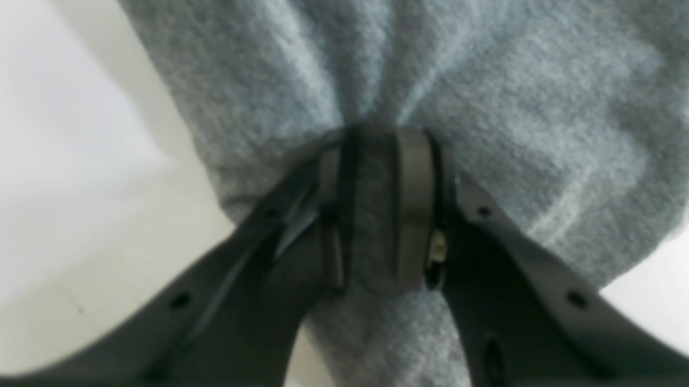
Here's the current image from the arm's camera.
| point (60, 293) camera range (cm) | 10 |
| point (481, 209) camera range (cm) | 8 |
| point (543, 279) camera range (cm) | 6 |
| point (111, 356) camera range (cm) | 5 |
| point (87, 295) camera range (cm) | 10 |
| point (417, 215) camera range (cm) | 9 |
